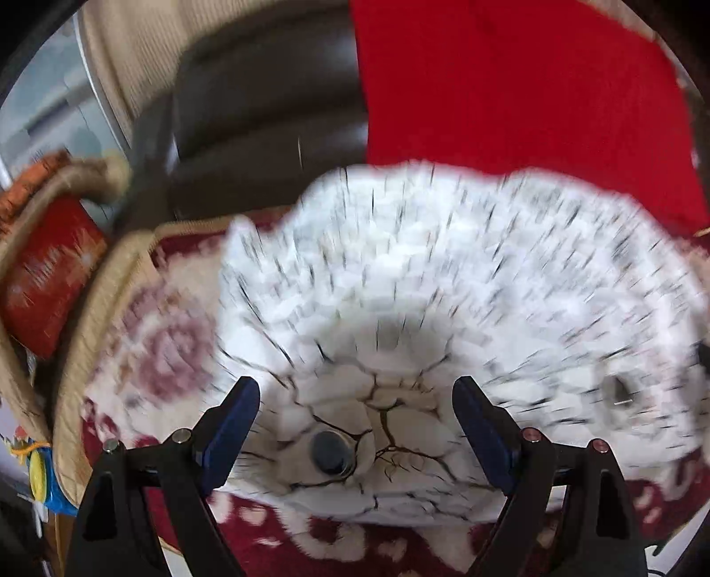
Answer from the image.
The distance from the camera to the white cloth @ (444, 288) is 18 centimeters.
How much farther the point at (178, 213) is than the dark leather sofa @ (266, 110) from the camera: 9 centimeters.
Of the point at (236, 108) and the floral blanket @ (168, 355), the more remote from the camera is the point at (236, 108).
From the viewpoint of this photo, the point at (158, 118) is 48 centimeters away.
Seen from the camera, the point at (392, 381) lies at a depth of 14 centimeters.
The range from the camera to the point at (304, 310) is 19 centimeters.
